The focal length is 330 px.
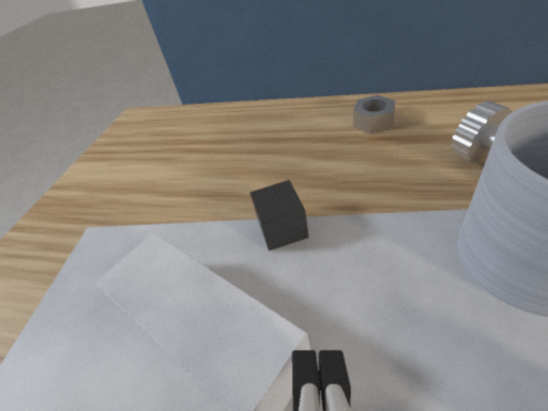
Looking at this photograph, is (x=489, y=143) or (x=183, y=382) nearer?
(x=183, y=382)

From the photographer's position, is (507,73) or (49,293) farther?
(507,73)

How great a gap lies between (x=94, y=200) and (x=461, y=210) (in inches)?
13.20

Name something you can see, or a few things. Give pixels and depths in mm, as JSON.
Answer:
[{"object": "block", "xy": [279, 214], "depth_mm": 226}, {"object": "bolt", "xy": [478, 131], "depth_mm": 249}, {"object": "nut", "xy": [374, 119], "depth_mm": 323}]

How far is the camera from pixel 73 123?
6.378 feet

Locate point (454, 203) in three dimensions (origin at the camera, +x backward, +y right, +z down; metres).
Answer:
(-0.254, 0.140, -0.001)

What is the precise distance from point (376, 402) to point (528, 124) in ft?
0.57

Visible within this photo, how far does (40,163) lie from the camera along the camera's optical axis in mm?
1673

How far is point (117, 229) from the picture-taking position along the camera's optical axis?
0.29 metres

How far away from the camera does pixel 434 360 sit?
17.7 centimetres

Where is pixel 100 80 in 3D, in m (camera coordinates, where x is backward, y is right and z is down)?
(-2.388, -1.276, -0.914)

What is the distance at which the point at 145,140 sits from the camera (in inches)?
15.78

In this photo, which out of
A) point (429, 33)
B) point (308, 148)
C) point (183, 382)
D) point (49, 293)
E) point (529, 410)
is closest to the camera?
point (529, 410)

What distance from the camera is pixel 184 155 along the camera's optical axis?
36.3 cm

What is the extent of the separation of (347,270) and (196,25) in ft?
1.62

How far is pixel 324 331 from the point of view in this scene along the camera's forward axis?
0.20 meters

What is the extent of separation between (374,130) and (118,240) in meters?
0.27

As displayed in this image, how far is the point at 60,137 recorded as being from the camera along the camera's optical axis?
6.043ft
